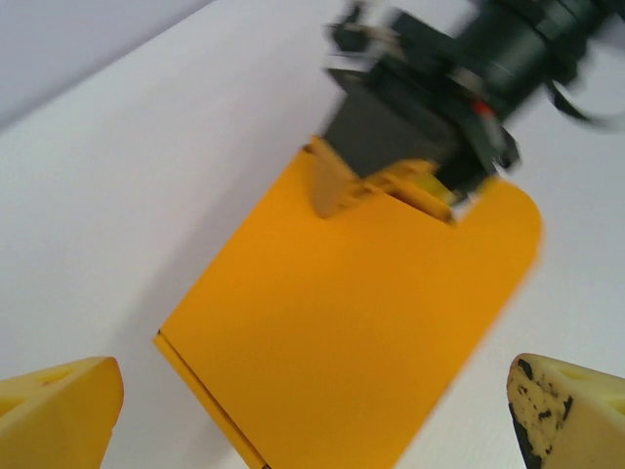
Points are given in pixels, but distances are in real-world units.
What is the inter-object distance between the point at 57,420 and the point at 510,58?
0.205m

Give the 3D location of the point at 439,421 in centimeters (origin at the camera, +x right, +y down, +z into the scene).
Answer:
(9.2, 13.1, 26.7)

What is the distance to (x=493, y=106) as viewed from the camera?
0.176 m

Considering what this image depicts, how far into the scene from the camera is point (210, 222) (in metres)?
0.350

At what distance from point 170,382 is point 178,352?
0.084m

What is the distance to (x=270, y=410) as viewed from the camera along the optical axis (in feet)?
0.623

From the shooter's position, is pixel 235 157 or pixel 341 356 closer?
pixel 341 356

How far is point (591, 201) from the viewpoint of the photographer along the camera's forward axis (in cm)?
36.9

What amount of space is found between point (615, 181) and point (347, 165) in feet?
1.123

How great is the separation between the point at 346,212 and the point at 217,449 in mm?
182

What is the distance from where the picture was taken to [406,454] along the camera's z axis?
257 millimetres

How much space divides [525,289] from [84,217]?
396 millimetres

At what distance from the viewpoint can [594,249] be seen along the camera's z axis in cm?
34.1

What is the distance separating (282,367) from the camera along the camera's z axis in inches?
7.73

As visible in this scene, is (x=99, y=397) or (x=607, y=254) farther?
(x=607, y=254)

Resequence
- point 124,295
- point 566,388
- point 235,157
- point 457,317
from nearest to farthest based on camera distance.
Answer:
point 566,388 → point 457,317 → point 124,295 → point 235,157

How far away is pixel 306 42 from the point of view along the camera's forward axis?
0.495 m

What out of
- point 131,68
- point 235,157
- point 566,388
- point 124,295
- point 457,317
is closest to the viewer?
point 566,388

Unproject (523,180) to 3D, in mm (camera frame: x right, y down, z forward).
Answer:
(215, -54, 380)

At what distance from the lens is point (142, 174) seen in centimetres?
37.9

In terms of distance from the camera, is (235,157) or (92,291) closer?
(92,291)

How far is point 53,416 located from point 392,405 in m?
0.146

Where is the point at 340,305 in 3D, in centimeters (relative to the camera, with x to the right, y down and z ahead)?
(1.6, 3.7, 20.2)
